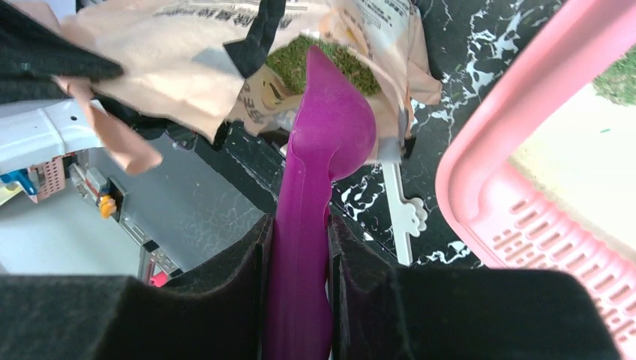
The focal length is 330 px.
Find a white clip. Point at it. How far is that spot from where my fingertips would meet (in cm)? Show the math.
Where the fingertips would meet: pixel (301, 221), depth ≈ 14.9 cm
White clip: pixel (409, 215), depth ≈ 39.8 cm
Ahead = object depth - fingertip depth = 39.8 - 14.9 = 24.9 cm
Right of the fingertips ≈ 12.0 cm
Down from the fingertips ≈ 2.2 cm
Total distance = √(ahead² + right² + down²) = √(24.9² + 12.0² + 2.2²) = 27.7 cm
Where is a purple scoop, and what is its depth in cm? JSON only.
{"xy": [332, 136], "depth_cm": 16.2}
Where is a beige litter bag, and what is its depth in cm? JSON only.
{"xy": [162, 37], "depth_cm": 18.4}
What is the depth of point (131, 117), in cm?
42.4
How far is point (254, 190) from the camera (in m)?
0.554
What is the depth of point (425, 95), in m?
0.345
